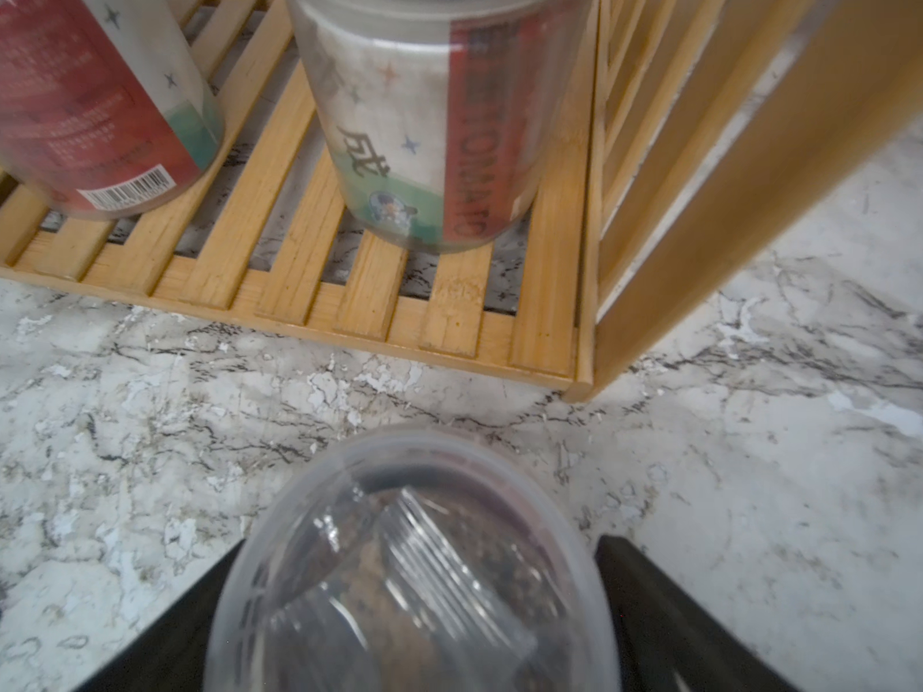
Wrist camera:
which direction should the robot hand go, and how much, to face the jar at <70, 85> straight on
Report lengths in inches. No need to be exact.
4 inches to the left, 4 inches up

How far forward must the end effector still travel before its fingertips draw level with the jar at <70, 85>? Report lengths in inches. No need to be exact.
3 inches

